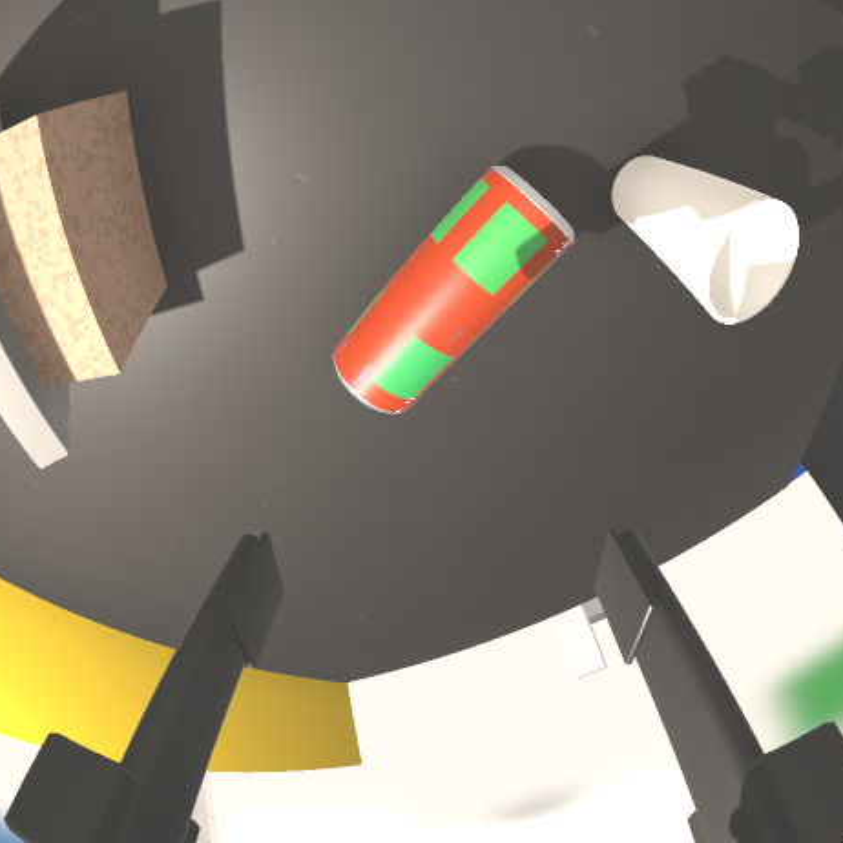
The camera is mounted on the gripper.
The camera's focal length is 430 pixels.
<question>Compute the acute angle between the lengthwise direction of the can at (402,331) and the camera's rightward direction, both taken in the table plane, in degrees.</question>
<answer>50°</answer>
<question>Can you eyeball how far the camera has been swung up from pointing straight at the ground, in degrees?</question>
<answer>48°</answer>
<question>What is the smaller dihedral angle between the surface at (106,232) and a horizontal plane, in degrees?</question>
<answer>90°</answer>
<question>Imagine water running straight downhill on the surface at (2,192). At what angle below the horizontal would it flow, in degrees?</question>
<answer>0°</answer>
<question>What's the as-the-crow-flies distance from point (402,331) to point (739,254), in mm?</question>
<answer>183mm</answer>
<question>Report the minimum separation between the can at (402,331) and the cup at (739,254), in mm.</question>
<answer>40mm</answer>
